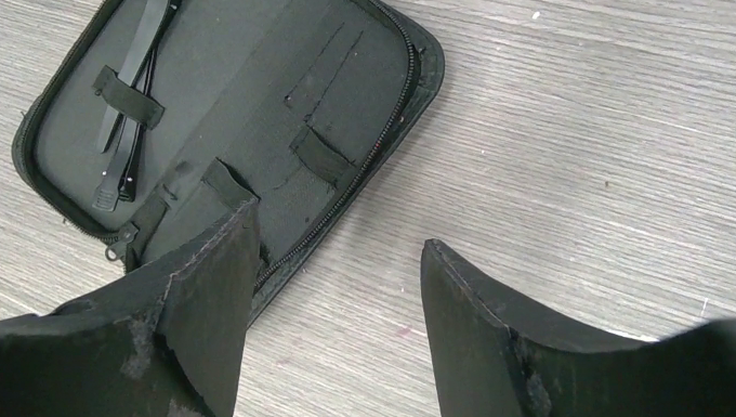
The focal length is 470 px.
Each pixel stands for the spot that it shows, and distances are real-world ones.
### Let me check the distance from pixel (356, 380) to pixel (573, 248). Use a full sentence.
Pixel (356, 380) and pixel (573, 248) are 135 mm apart.

### Let me check the distance from the open black case located at (239, 51) to pixel (582, 302). Use a full sentence.
The open black case located at (239, 51) and pixel (582, 302) are 226 mm apart.

### Let me check the distance from pixel (195, 122) to pixel (344, 25). Use a full sentence.
Pixel (195, 122) and pixel (344, 25) are 103 mm apart.

### Let me check the distance from pixel (707, 117) to pixel (55, 239). Use a full sentence.
Pixel (707, 117) and pixel (55, 239) are 380 mm apart.

### Along the viewing direction, how far away is the open black case located at (239, 51)? Use a full sentence.
The distance between the camera and the open black case located at (239, 51) comes out to 259 mm.

### quick q: pixel (707, 117) under 100 mm from the cam?
No.

### What is the depth value of pixel (356, 380)? Use a full sentence.
In camera coordinates, pixel (356, 380) has a depth of 263 mm.

